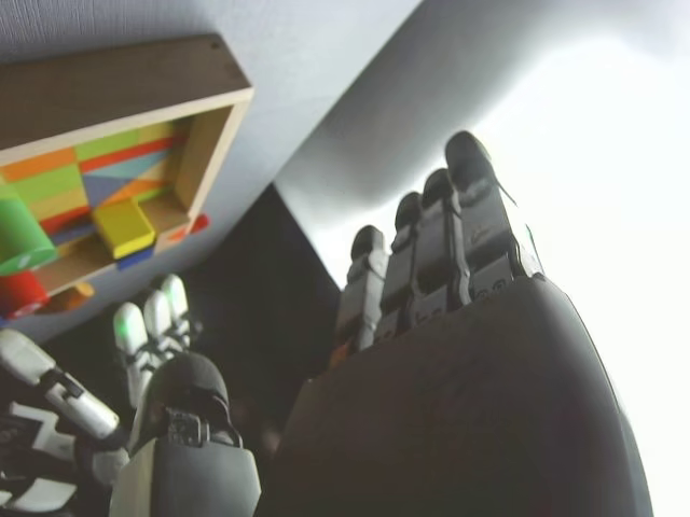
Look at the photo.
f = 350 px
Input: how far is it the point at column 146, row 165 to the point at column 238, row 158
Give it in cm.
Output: 11.0 cm.
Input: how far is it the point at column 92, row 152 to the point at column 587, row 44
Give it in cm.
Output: 38.8 cm.
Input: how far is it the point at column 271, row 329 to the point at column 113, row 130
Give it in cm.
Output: 73.2 cm.
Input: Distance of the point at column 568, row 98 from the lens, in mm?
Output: 342 mm.
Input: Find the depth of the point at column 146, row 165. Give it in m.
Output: 0.221 m.
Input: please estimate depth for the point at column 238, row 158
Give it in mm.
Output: 322 mm.
